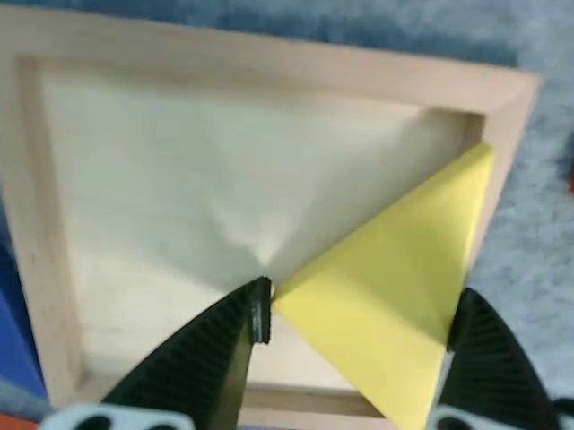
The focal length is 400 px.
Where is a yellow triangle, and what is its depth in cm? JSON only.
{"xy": [394, 287], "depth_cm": 10.4}
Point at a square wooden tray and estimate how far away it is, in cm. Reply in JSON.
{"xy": [269, 53], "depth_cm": 8.3}
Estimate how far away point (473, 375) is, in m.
0.085
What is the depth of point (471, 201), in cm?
9.5
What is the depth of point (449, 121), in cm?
9.5
